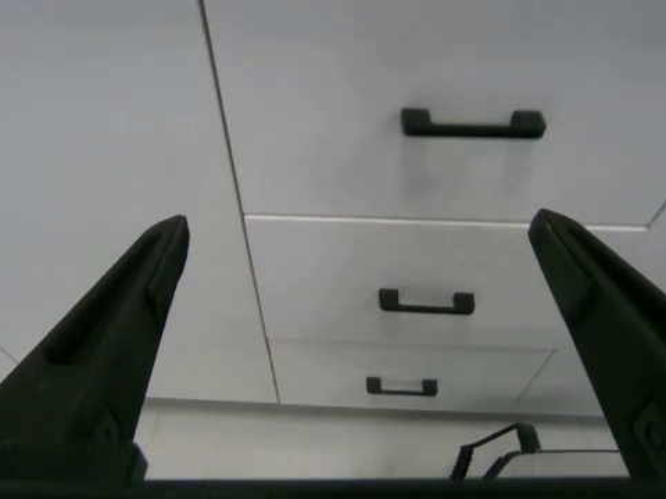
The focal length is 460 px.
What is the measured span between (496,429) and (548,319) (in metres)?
0.364

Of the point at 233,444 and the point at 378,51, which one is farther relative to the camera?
the point at 233,444

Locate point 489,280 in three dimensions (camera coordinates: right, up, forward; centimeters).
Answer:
(15.9, -3.3, 46.7)

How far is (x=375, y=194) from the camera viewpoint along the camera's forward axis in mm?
386

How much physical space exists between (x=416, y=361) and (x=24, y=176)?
18.65 inches

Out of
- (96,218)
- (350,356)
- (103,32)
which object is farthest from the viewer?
(350,356)

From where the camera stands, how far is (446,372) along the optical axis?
0.608m

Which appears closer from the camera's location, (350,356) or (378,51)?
(378,51)

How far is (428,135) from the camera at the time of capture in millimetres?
327

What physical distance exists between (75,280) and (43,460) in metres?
0.483

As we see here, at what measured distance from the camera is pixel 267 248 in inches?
17.26

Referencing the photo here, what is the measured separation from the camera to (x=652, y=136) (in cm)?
34.0

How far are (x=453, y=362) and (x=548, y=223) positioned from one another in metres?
0.502

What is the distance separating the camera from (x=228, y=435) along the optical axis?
0.781 meters

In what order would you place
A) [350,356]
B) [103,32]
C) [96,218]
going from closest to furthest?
1. [103,32]
2. [96,218]
3. [350,356]

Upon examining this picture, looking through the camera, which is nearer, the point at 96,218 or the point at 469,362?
the point at 96,218

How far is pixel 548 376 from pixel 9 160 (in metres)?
0.657

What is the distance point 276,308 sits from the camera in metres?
0.509

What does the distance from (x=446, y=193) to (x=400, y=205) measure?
0.131 ft

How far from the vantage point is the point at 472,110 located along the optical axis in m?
0.323

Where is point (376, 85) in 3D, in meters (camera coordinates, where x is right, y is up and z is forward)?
(0.029, 0.111, 0.309)

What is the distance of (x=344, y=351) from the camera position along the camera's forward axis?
0.575m

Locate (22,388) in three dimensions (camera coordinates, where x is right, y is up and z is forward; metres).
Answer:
(-0.051, -0.023, 0.072)
